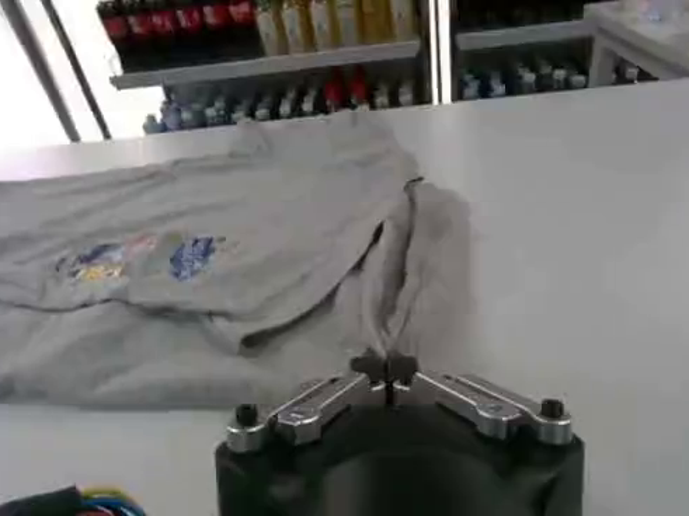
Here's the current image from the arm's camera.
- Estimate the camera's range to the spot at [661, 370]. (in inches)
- about 9.1 inches
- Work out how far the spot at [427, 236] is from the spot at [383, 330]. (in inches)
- about 4.1 inches
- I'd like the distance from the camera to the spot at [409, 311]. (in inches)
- about 11.6 inches
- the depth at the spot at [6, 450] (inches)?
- about 10.2 inches
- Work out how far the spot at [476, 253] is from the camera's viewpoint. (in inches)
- about 13.3 inches
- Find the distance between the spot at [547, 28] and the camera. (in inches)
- about 45.7 inches
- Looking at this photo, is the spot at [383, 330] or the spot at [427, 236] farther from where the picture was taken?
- the spot at [427, 236]
